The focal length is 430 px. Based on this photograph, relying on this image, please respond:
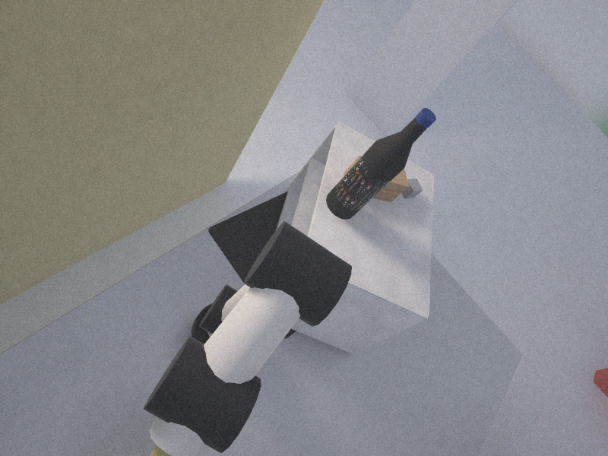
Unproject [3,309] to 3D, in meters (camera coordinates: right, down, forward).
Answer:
(-0.989, 0.269, 1.422)

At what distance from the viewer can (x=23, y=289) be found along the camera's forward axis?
1.460 metres

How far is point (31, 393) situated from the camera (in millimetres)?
807

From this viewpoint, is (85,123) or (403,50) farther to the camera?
(403,50)

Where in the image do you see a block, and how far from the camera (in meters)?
(412, 189), 1.058 meters

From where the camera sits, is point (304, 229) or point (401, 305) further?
point (304, 229)

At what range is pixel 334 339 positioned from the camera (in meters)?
1.107

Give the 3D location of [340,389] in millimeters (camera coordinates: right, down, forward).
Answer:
(91, 408, 1091)

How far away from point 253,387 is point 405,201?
0.668 m

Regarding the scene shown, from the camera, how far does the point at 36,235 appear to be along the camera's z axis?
48.48 inches

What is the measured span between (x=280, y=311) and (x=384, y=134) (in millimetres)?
2443

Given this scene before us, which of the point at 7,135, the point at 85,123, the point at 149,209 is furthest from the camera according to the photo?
the point at 149,209

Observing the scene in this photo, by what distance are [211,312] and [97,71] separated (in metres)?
0.544

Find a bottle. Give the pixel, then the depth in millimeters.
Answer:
[376,168], 818 millimeters

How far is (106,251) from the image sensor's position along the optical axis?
1.663m

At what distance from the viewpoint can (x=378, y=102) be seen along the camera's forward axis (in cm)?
274.5

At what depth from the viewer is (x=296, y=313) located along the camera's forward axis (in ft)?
1.897

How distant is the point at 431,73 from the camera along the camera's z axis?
2.451 metres

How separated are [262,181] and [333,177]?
121.7 cm
